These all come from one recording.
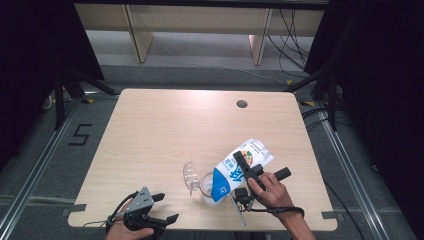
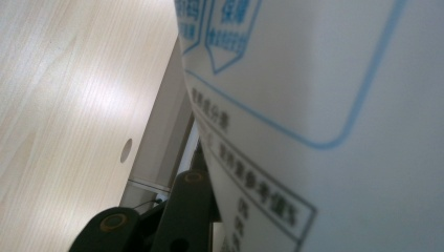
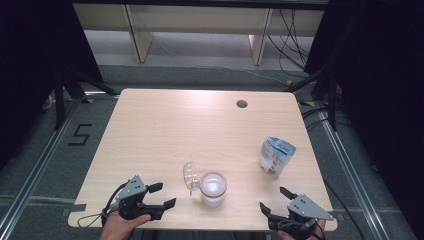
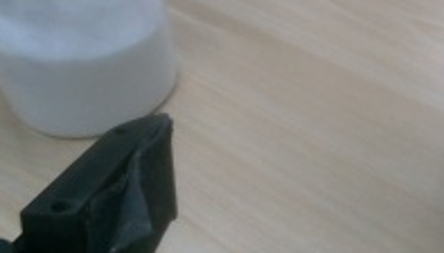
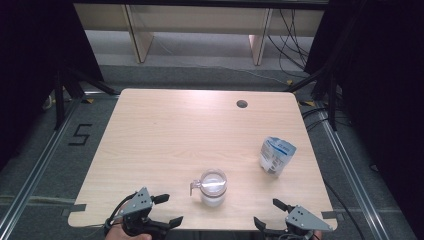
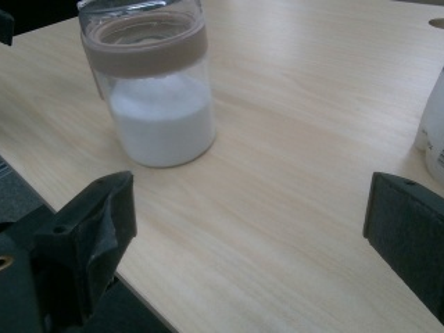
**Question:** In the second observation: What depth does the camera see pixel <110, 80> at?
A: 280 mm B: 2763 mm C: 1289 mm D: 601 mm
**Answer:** A

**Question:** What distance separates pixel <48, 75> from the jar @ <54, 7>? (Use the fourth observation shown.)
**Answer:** 32 mm.

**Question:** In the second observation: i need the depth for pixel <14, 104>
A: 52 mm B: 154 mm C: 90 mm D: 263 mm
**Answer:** B

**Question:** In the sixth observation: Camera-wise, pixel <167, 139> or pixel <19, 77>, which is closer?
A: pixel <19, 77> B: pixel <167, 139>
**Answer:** B

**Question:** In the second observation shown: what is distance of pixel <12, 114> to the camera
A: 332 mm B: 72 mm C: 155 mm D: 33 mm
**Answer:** C

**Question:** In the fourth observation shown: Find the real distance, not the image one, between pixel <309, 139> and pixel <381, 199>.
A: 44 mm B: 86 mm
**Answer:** A

